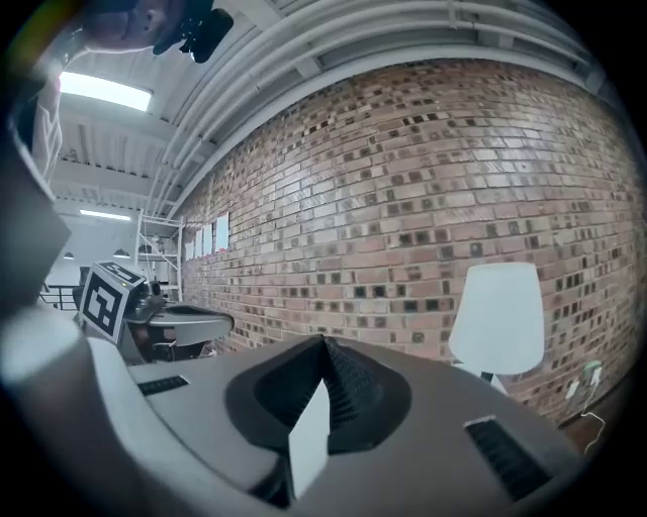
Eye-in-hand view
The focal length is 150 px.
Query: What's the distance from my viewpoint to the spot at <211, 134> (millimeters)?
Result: ~1179 millimeters
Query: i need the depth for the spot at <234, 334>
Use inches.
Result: ~37.9 inches
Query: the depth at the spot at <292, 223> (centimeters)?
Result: ~73.8 centimeters
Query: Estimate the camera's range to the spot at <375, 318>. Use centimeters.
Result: ~53.1 centimeters
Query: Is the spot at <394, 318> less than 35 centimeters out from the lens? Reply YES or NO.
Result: NO
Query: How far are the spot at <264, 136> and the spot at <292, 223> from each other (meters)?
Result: ~0.811 meters
